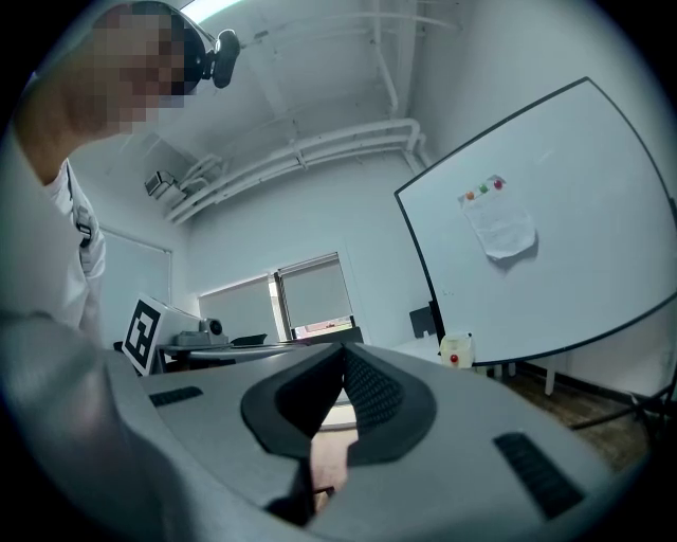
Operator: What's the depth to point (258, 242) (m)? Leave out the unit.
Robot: 1.78
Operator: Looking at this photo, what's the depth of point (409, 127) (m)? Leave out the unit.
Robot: 1.37
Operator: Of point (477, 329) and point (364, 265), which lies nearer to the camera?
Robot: point (477, 329)
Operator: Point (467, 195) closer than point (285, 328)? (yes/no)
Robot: yes
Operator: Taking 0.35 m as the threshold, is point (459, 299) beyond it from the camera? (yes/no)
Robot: yes
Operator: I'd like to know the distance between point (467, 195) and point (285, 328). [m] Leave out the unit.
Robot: 1.90
